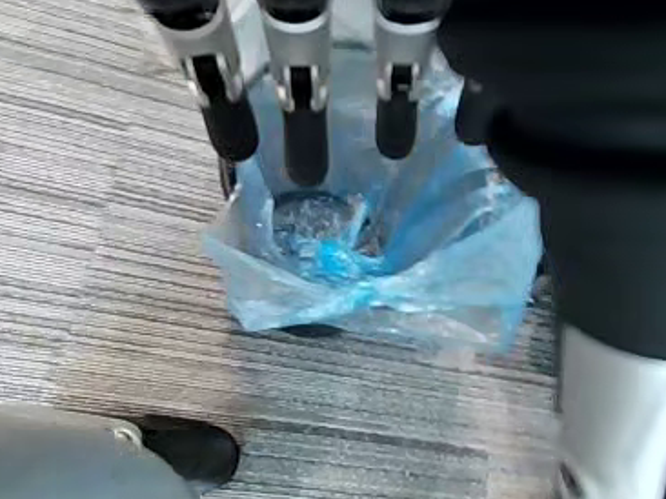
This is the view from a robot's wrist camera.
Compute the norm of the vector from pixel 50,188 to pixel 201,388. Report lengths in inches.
Straight-line distance, pixel 50,188 to pixel 201,388: 10.4in.
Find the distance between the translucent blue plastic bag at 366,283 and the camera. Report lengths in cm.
Looking through the camera, the translucent blue plastic bag at 366,283 is about 30.8cm away.
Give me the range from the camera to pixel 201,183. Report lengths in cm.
In this image, the depth of pixel 201,183 is roughly 63.3cm.
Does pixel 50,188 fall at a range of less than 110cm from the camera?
Yes.
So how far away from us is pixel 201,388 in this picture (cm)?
Seen from the camera, pixel 201,388 lies at a depth of 56.8cm.
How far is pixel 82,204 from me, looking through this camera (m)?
Pixel 82,204 has a depth from the camera of 0.598m.
